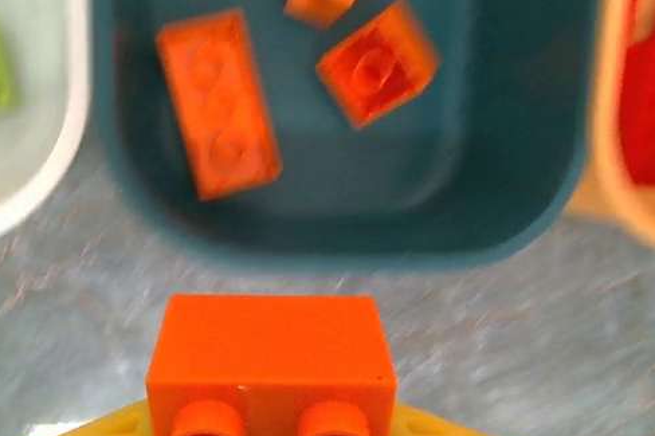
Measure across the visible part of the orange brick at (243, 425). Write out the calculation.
Physical span: about 3.2 cm
Endpoints: (153, 425), (388, 425)
Span in pixels = 388 - 153 = 235 px
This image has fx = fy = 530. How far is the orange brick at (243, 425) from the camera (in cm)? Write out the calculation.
Distance = focal length * physical span / span in pixels = 530 * 3.2 / 235 = 7.2 cm
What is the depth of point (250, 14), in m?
0.21
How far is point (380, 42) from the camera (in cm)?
20.2
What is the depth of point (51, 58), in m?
0.20
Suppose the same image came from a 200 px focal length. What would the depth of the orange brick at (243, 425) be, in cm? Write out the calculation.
Distance = focal length * physical span / span in pixels = 200 * 3.2 / 235 = 2.7 cm
